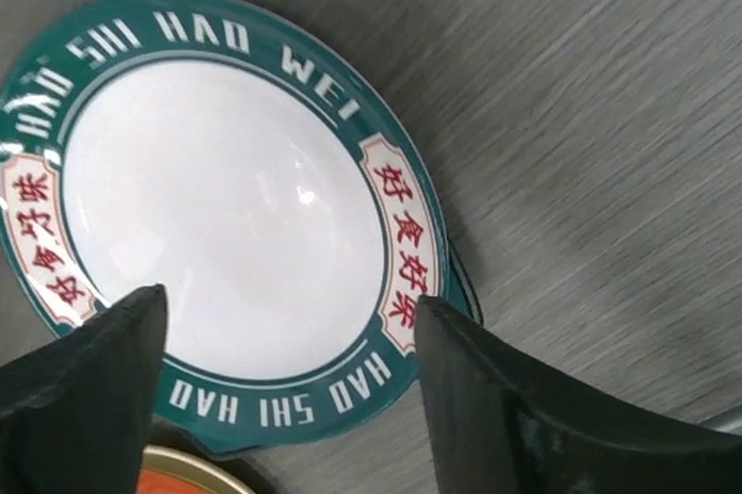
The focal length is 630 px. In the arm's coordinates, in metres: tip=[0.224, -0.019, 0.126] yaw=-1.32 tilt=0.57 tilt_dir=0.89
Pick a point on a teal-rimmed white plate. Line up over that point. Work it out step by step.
Teal-rimmed white plate: at (207, 167)
Going straight down, the gripper lands at: (378, 186)
Error right in the image ≈ -0.071 m
Error up in the image ≈ -0.003 m
Image right, in the arm's axes = (cos(yaw), sin(yaw)) = (cos(-1.32), sin(-1.32)) = (0.248, -0.969)
Image up, in the arm's axes = (-sin(yaw), cos(yaw)) = (0.969, 0.248)
Move = error right × image right + error up × image up = -0.071 × (0.248, -0.969) + (-0.003) × (0.969, 0.248) = (-0.021, 0.068) m
Target = tip + move = (0.224, -0.019) + (-0.021, 0.068) = (0.203, 0.049) m
Length of the move = √((-0.021)² + 0.068²) = 0.071 m
Lined up before moving (within 0.02 m)? 0.071 ≥ 0.02, so no
